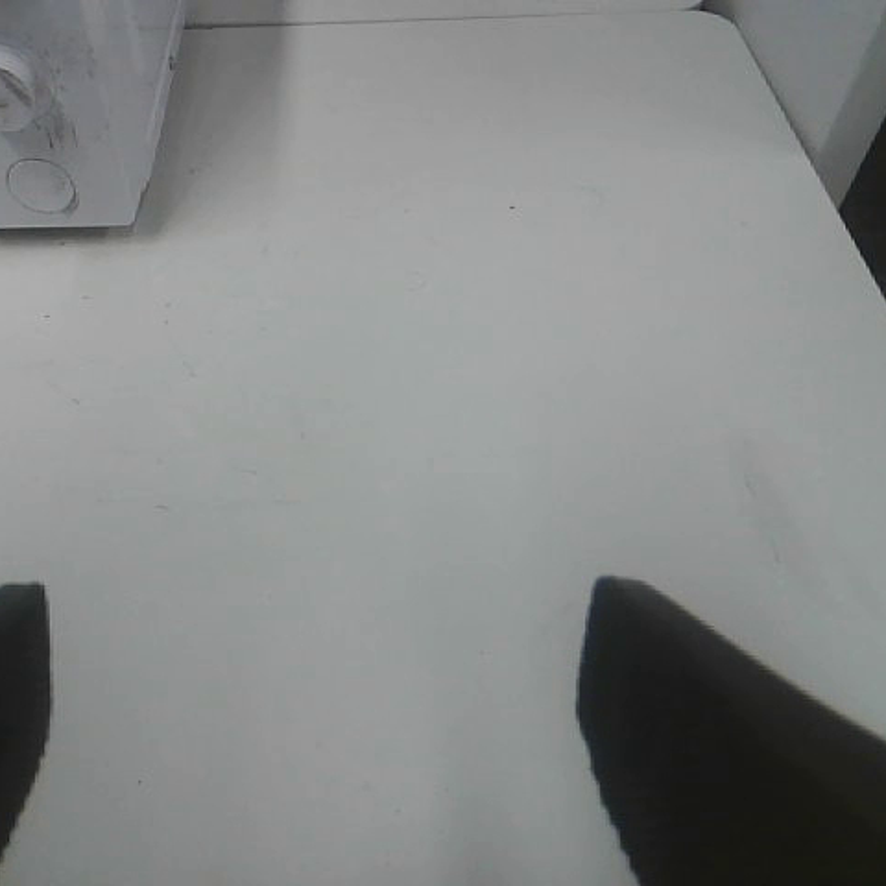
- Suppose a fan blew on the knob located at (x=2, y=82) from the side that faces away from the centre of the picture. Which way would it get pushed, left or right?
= right
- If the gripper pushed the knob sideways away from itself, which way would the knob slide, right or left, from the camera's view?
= left
